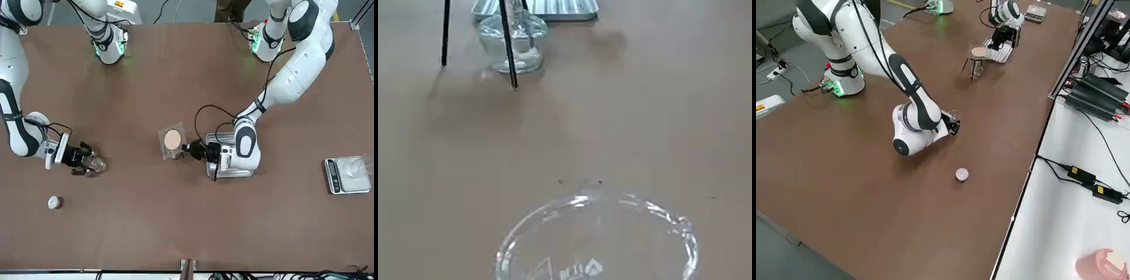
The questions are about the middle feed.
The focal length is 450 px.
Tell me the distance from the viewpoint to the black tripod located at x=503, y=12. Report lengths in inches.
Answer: Looks like 18.6 inches.
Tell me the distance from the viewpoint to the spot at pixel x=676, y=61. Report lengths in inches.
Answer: Looks like 21.7 inches.
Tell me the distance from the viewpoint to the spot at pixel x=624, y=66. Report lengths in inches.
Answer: Looks like 21.4 inches.
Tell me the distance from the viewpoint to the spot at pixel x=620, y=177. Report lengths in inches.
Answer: Looks like 13.2 inches.
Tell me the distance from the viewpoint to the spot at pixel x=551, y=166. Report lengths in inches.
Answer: Looks like 14.0 inches.
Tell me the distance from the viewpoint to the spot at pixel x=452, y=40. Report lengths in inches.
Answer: Looks like 25.4 inches.
